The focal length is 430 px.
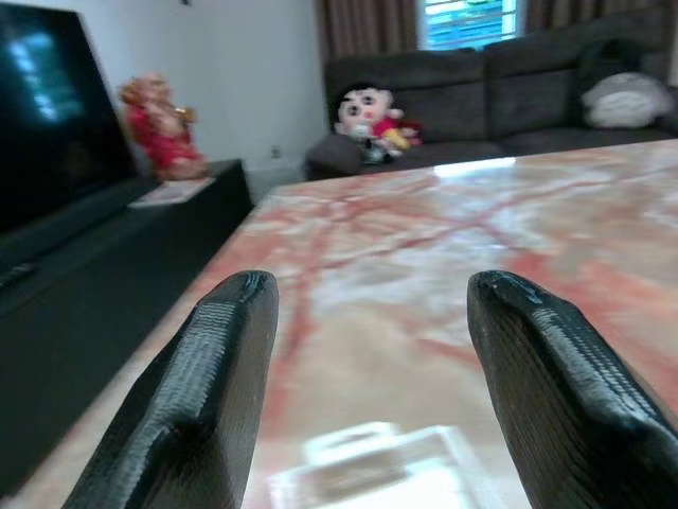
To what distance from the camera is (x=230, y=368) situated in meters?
0.062

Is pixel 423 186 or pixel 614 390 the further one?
pixel 423 186

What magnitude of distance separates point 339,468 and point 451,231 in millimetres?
336

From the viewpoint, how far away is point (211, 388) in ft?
0.192

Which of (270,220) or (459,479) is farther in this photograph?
(270,220)

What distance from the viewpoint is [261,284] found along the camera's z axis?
0.089 meters

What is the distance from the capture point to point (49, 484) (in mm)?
273

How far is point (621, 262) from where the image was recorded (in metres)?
0.401

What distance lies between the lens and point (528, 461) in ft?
0.234

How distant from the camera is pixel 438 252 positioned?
1.556ft

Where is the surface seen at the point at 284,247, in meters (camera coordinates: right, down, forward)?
(-0.077, -0.006, 0.560)

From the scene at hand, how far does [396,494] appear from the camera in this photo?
0.228 meters

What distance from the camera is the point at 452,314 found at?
0.367 meters

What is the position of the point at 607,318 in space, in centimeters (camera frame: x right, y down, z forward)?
(20.2, 5.1, 32.9)

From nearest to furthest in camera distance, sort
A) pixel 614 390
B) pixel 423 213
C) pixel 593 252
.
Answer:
pixel 614 390
pixel 593 252
pixel 423 213

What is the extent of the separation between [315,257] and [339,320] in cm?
14.4

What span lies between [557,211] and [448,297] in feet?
0.775

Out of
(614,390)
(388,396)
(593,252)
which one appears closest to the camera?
(614,390)

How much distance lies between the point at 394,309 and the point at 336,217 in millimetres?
270

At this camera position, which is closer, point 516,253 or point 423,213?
point 516,253

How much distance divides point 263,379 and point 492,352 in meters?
0.047

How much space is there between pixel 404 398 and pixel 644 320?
19.3 cm

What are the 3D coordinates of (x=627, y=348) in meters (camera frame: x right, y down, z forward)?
(0.197, 0.067, 0.298)
